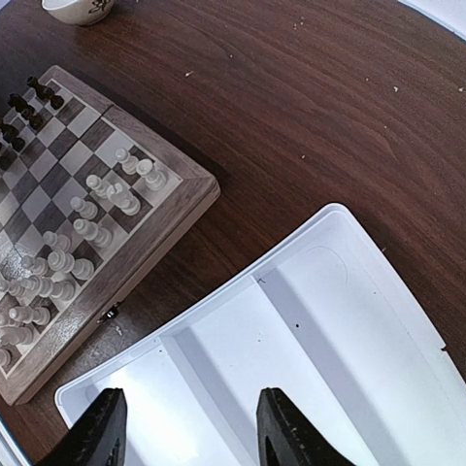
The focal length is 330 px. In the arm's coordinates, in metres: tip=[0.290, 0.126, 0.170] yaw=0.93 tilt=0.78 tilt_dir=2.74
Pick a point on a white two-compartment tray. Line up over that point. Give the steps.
White two-compartment tray: at (234, 335)
Going straight down, the gripper lands at: (240, 366)
Offset right in the image: about -0.004 m
Offset up in the image: about 0.024 m
Image right, in the arm's axes = (cos(yaw), sin(yaw)) = (cos(0.93), sin(0.93)) = (0.598, 0.802)
Image up, in the arm's axes = (-sin(yaw), cos(yaw)) = (-0.802, 0.598)
Move = offset right * image right + offset up * image up = -0.004 * (0.598, 0.802) + 0.024 * (-0.802, 0.598) = (-0.022, 0.011) m
New position = tip + move = (0.290, 0.126) + (-0.022, 0.011) = (0.268, 0.137) m
Distance to move = sqrt((-0.022)^2 + 0.011^2) = 0.025 m
Lined up before the move (within 0.02 m)? 0.025 >= 0.02, so no
